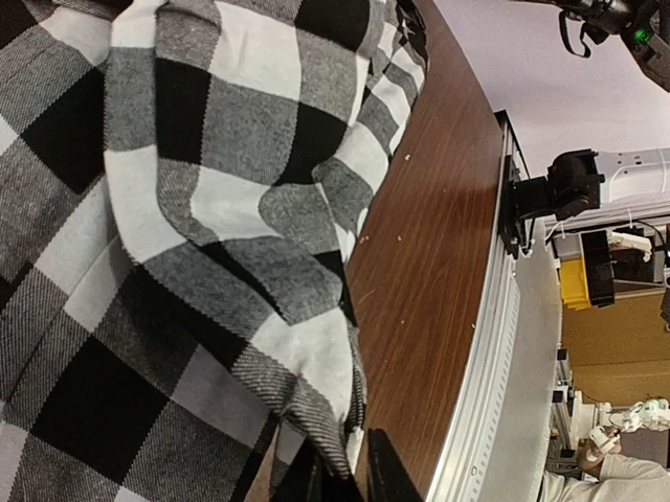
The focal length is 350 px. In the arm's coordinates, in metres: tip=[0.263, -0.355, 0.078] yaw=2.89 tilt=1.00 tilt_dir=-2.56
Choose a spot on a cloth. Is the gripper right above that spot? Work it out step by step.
Cloth: at (199, 146)
Where the gripper would land: (246, 414)
Offset right in the image ~ -0.038 m
Offset up in the image ~ 0.097 m
Image right, in the arm's axes = (cos(yaw), sin(yaw)) = (cos(2.89), sin(2.89)) = (-0.969, 0.249)
Image up, in the arm's axes = (-sin(yaw), cos(yaw)) = (-0.249, -0.969)
Move = offset right * image right + offset up * image up = -0.038 * (-0.969, 0.249) + 0.097 * (-0.249, -0.969) = (0.013, -0.103) m
Goal = tip + move = (0.263, -0.355) + (0.013, -0.103) = (0.276, -0.458) m
Length of the move = sqrt(0.013**2 + (-0.103)**2) = 0.104 m
Lined up (within 0.02 m)? 0.104 >= 0.02, so no
